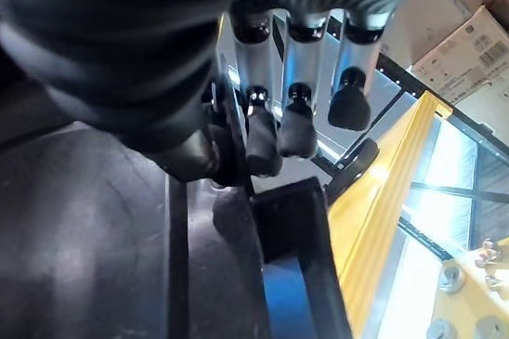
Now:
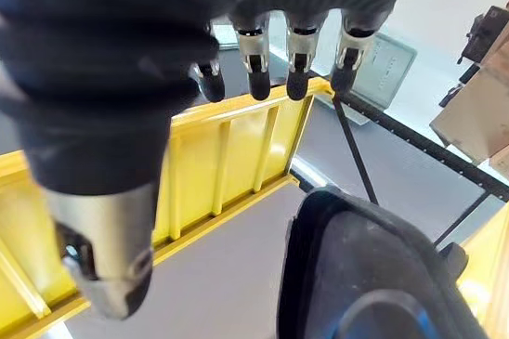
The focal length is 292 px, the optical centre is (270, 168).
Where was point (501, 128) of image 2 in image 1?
[425, 32]
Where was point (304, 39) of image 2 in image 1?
moved
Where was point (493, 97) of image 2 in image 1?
out of view
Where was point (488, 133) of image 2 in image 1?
[413, 37]
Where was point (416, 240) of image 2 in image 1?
moved
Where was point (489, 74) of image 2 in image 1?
out of view
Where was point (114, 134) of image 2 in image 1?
on the gripper
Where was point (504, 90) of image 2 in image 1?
out of view
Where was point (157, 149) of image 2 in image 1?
on the gripper
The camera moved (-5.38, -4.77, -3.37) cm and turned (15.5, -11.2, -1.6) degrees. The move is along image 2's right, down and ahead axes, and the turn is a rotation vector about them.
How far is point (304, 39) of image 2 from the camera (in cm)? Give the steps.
In image 1: it moved, so can't triangulate
Depth: about 13.4 cm
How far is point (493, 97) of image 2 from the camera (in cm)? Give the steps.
In image 1: out of view, so can't triangulate
Depth: about 113.4 cm
